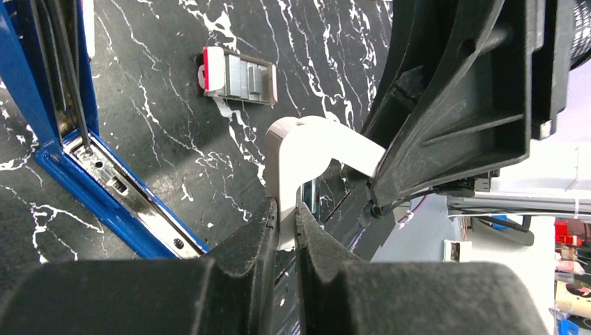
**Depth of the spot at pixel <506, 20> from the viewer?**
13.1cm

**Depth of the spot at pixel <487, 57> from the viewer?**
14.3cm

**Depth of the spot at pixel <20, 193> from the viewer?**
16.4cm

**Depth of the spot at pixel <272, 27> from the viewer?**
31.0cm

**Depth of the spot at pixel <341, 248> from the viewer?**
8.8cm

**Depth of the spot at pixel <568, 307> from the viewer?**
222.2cm

